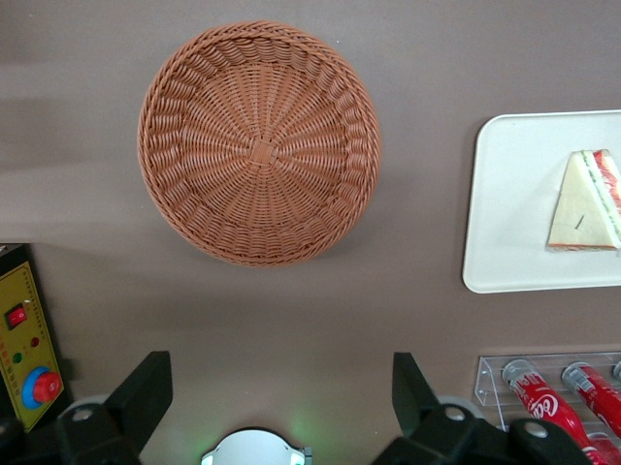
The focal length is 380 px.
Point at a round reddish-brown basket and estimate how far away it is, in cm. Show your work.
Position in the image: (259, 133)
Endpoints: (259, 21), (259, 265)
Size in pixels = 265 - 21 = 244 px
True size ~ 29.0 cm
Distance from the camera = focal length * true size / size in pixels = 380 * 29.0 / 244 = 45.2 cm
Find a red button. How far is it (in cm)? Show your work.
Position in the image: (49, 385)
Endpoints: (47, 372), (47, 401)
Size in pixels = 401 - 372 = 29 px
True size ~ 4.4 cm
Distance from the camera = focal length * true size / size in pixels = 380 * 4.4 / 29 = 57.7 cm
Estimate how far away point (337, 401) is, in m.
0.66
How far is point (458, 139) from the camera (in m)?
0.51
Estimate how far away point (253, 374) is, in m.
0.64
